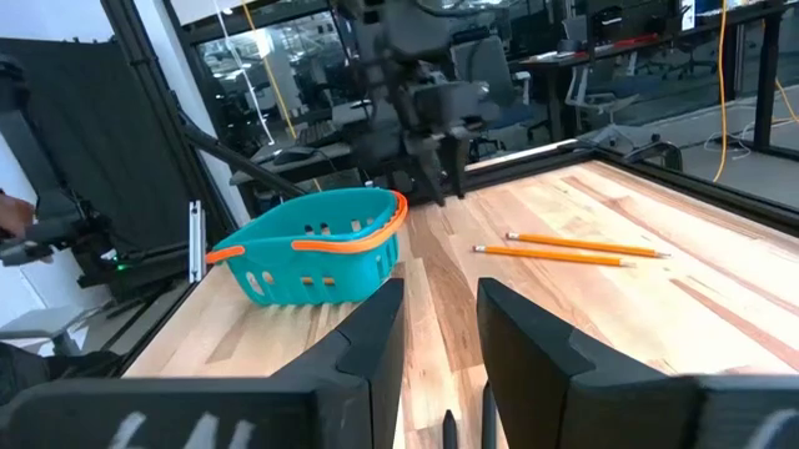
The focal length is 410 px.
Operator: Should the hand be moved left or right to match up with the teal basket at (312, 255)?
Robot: left
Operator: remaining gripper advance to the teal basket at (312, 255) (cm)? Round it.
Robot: 32
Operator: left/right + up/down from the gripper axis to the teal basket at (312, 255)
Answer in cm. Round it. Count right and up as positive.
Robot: -12, -14
